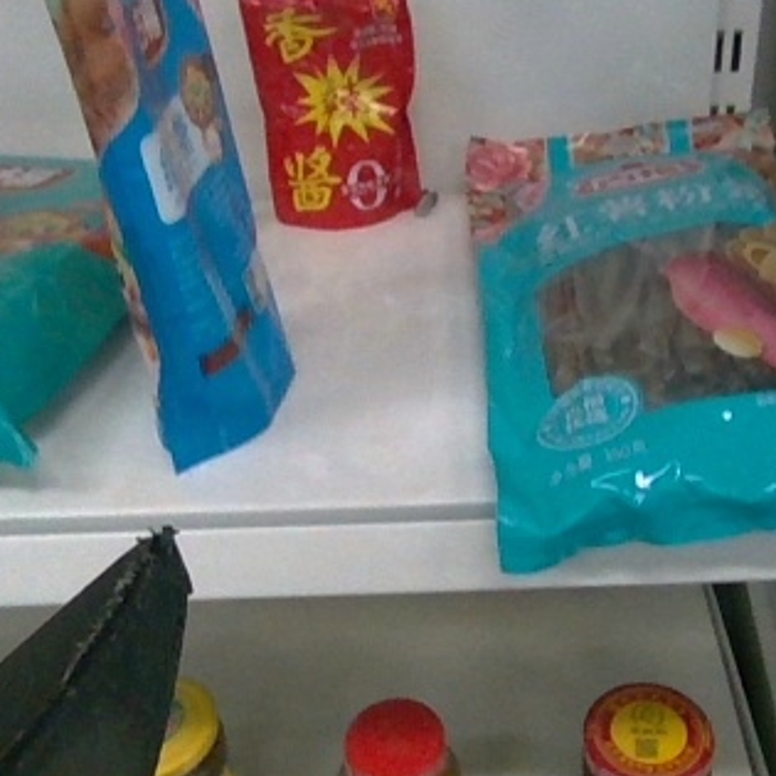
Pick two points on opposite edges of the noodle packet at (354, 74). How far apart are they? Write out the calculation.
True size ≈ 9.3 cm
Edge pixels: (259, 91), (414, 64)
Size in the image = √((414 − 259)² + (91 − 64)²) = 157 px
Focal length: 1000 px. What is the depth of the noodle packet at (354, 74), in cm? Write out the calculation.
Depth = focal length × true size ÷ size in the image = 1000 × 9.3 ÷ 157 = 59.2 cm
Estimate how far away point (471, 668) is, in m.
0.705
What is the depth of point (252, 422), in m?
0.417
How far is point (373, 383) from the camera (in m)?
0.460
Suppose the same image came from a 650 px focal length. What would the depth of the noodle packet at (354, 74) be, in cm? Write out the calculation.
Depth = focal length × true size ÷ size in the image = 650 × 9.3 ÷ 157 = 38.5 cm
